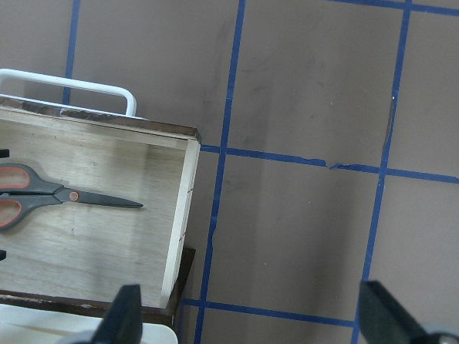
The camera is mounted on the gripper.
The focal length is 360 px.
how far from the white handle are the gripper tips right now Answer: 0.385 m.
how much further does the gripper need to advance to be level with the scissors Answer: The scissors: 0.264 m.
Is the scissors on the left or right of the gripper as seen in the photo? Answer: Left, no doubt.
